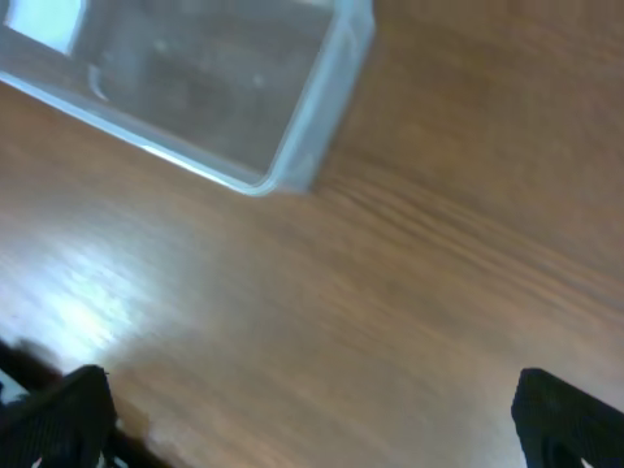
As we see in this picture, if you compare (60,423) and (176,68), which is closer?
(60,423)

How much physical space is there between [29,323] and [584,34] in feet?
2.013

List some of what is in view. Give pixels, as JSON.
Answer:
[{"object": "container", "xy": [320, 116]}]

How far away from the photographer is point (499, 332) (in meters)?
0.330

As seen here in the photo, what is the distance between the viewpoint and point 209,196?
41.0 centimetres

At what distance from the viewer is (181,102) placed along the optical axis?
42.2cm

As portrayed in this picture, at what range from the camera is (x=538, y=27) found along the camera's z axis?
1.067ft

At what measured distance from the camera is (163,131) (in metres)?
0.428

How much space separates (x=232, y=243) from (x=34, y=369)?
0.969ft

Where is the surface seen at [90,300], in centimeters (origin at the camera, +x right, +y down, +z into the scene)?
(-24.2, 7.3, 45.5)

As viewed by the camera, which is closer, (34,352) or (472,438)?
(472,438)

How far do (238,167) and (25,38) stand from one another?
236 mm

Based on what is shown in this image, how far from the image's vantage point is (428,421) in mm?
346

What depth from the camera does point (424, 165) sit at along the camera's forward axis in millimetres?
349

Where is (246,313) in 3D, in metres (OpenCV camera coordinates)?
(-0.062, 0.075, 0.397)

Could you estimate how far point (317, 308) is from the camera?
376mm

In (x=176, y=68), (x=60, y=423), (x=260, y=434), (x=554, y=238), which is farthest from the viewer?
(x=176, y=68)

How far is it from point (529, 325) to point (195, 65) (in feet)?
1.251
